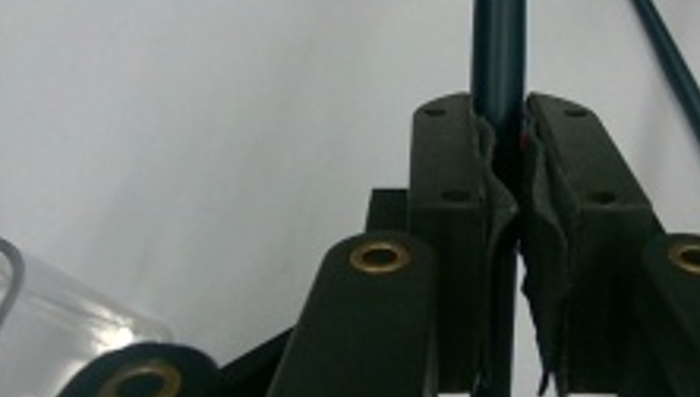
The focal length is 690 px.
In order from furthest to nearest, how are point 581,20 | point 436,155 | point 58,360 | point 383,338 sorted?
point 581,20 > point 58,360 > point 436,155 > point 383,338

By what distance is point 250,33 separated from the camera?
24.4 cm

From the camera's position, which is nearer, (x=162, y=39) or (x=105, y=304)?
(x=105, y=304)

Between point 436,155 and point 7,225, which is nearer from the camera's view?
point 436,155

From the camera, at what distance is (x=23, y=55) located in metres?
0.25

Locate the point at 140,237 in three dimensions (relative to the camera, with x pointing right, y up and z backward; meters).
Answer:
(-0.063, -0.012, -0.221)

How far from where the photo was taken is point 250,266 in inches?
8.47

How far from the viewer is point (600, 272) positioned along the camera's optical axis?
0.07 m

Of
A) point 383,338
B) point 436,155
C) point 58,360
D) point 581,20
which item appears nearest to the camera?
point 383,338

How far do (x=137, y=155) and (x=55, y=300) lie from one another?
1.96 inches

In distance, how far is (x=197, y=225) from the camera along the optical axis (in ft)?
0.72

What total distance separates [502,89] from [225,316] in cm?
13.8

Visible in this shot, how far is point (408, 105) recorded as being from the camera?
0.23m

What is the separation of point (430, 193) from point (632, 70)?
179 mm

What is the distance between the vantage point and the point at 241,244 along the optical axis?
218 mm

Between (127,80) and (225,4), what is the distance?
0.04 metres

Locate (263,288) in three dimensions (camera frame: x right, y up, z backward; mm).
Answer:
(-25, -27, -213)

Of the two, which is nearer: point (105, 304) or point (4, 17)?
point (105, 304)

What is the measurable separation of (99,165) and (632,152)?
0.566 feet

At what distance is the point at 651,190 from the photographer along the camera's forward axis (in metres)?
0.21

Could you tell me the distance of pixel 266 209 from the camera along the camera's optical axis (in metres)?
0.22

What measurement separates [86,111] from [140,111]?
0.02 m

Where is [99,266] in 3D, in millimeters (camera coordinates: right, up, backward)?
(-74, -20, -219)
